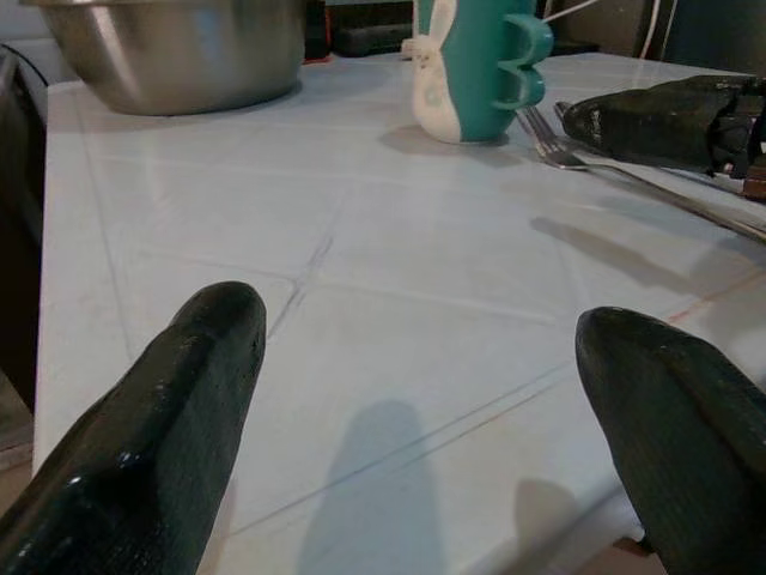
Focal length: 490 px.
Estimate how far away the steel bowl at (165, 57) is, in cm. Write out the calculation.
True size: about 21.1 cm
Edges: (65, 57), (302, 57)
Size in the image = 302 - 65 = 237 px
Depth = focal length * true size / size in the image = 490 * 21.1 / 237 = 43.6 cm
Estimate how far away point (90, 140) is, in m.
0.392
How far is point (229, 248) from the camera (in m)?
0.227
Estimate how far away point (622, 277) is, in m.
0.200
